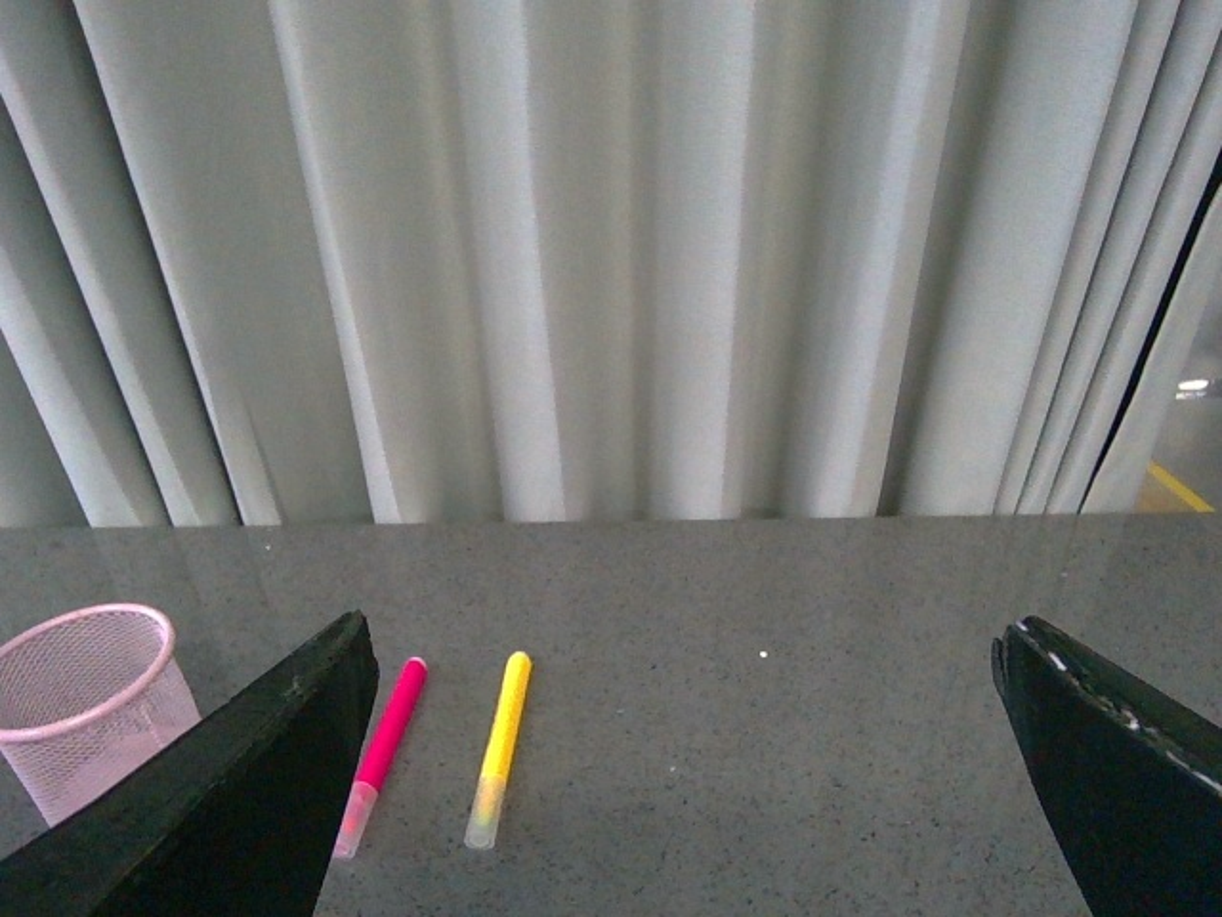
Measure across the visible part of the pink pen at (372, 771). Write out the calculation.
Physical span ~ 12.9 cm
Edges: (338, 856), (418, 659)
Span in pixels = sqrt((418 - 338)**2 + (856 - 659)**2) = 213 px
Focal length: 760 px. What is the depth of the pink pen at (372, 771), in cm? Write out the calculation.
Depth = focal length * physical span / span in pixels = 760 * 12.9 / 213 = 46.0 cm
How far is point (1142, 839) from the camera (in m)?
0.075
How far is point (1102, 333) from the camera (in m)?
0.558
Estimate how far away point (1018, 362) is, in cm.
56.7
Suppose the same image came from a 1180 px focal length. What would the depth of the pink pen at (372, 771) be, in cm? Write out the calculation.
Depth = focal length * physical span / span in pixels = 1180 * 12.9 / 213 = 71.5 cm
